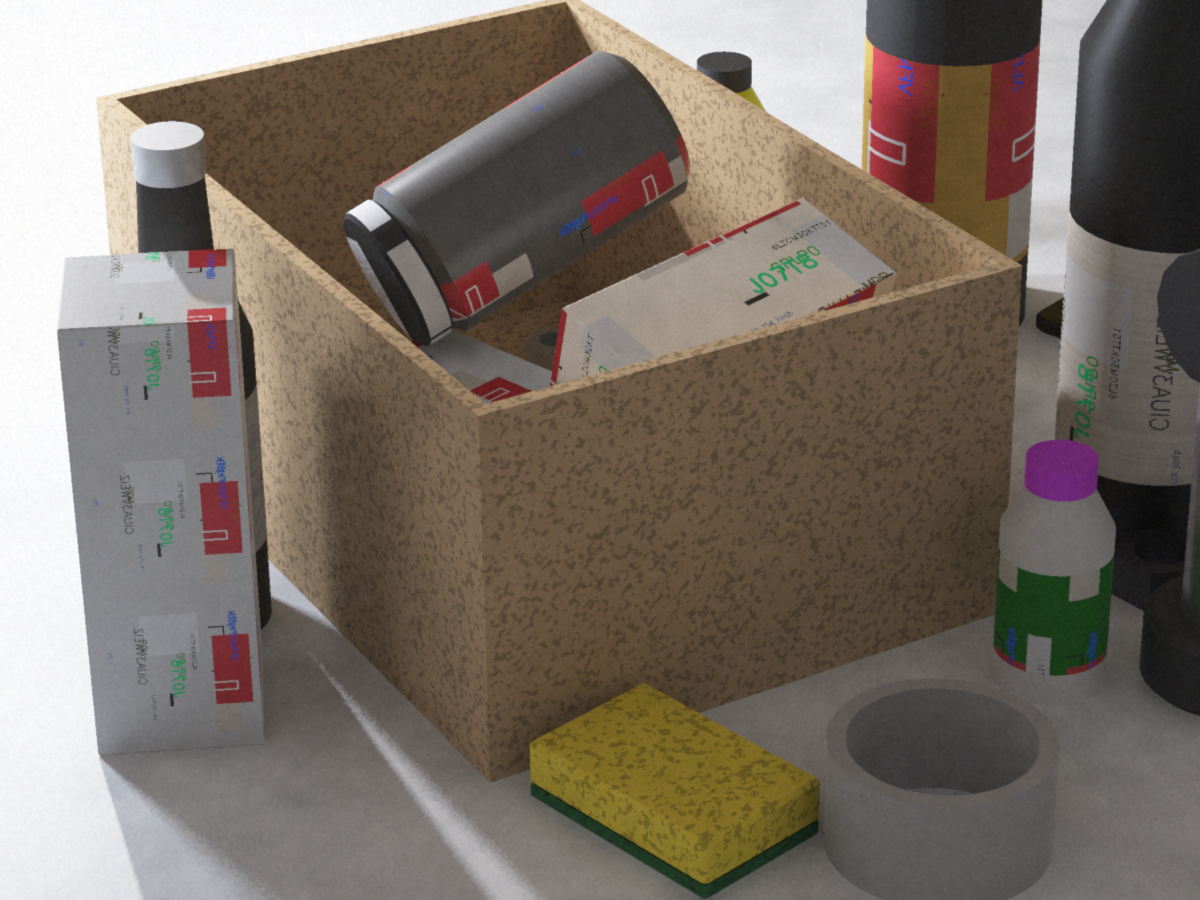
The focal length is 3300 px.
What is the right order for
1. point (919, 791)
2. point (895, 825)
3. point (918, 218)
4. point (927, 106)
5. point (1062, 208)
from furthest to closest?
point (1062, 208) > point (927, 106) > point (918, 218) > point (919, 791) > point (895, 825)

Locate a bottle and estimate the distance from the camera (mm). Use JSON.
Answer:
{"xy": [1054, 579], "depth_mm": 1370}

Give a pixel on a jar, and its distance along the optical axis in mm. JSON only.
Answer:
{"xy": [519, 197], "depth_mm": 1451}

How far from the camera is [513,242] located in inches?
57.19

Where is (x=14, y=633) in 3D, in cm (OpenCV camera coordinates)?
(-25.9, 8.1, 146.0)

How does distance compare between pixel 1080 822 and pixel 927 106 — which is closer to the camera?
pixel 1080 822

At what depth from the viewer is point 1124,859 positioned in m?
1.301

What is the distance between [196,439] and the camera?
4.290ft

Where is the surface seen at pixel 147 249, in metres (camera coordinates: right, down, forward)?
(-0.189, -0.084, 1.374)

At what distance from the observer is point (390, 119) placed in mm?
1643

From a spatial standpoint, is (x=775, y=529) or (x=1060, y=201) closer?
(x=775, y=529)

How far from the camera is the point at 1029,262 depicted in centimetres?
178.8

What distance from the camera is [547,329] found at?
1.684m

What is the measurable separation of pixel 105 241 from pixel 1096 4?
69.1 centimetres

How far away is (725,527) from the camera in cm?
136.2

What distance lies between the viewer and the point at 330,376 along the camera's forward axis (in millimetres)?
1393

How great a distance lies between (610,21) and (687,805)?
19.64 inches

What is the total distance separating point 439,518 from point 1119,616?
1.073 feet

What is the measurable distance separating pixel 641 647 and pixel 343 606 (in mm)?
154
